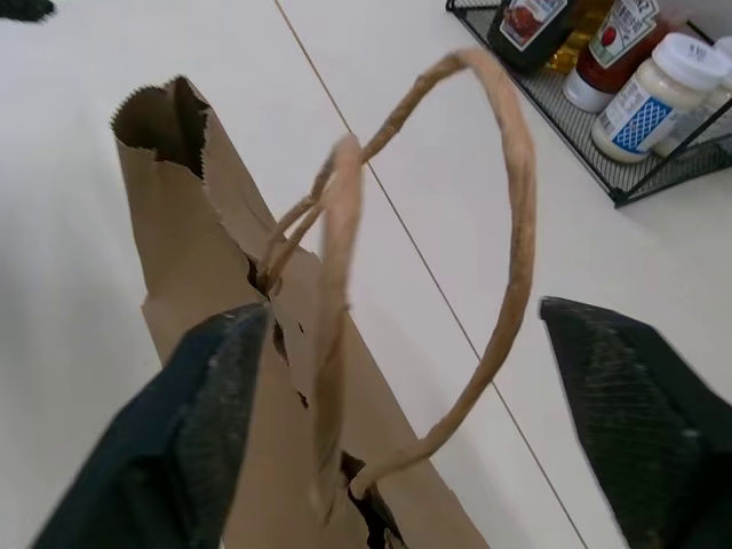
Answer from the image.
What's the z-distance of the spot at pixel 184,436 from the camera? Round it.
Roughly 6 centimeters.
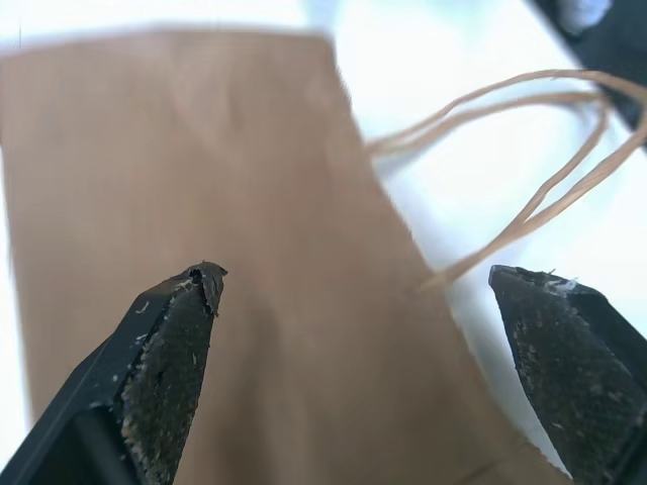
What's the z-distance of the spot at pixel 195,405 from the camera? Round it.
Roughly 8 centimeters.
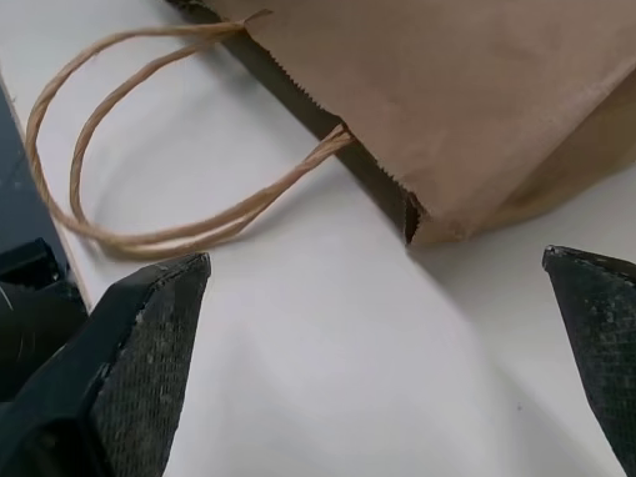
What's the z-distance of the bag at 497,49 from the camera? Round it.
Roughly 15 centimeters.
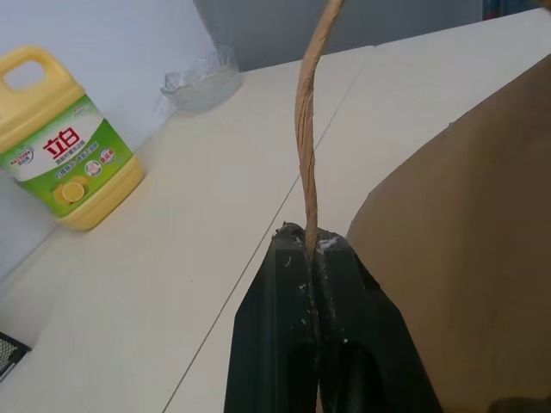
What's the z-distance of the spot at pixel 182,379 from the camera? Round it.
Roughly 26 centimeters.
